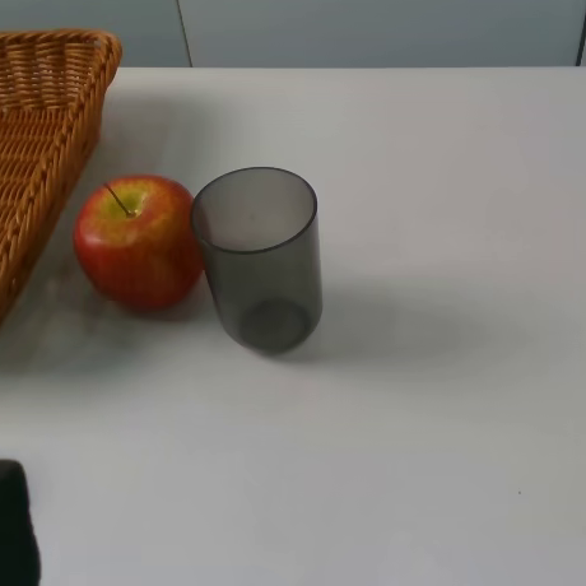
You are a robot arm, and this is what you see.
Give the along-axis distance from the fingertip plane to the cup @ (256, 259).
0.263 m
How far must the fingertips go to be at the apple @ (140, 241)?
0.340 m
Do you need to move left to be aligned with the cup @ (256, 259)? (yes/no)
yes
